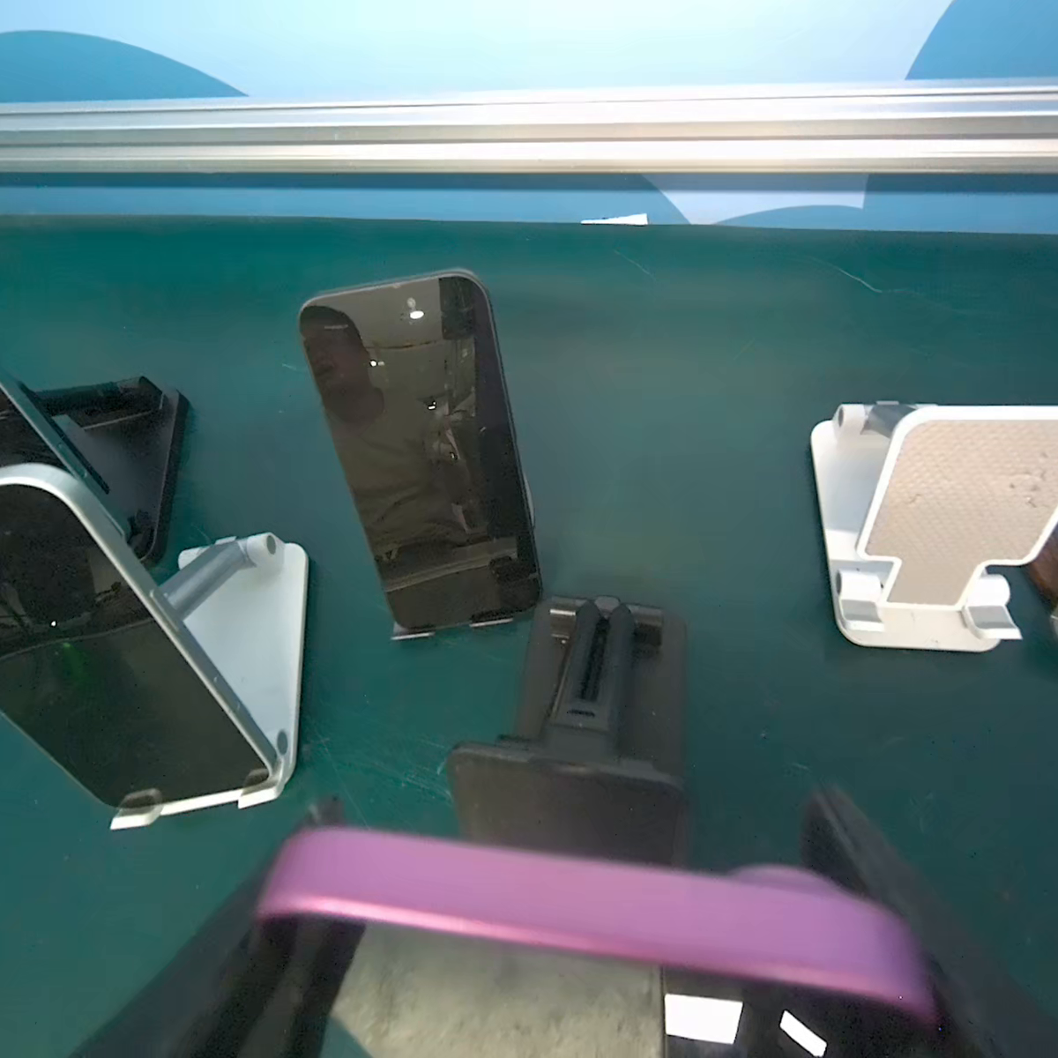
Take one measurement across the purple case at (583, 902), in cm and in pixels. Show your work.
Physical span ≈ 6.8 cm
Edge pixels: (279, 854), (921, 957)
Apparent span = sqrt((921 - 279)^2 + (957 - 854)^2) = 650 px
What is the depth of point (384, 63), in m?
0.377
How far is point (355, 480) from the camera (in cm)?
24.1
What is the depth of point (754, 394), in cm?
32.9
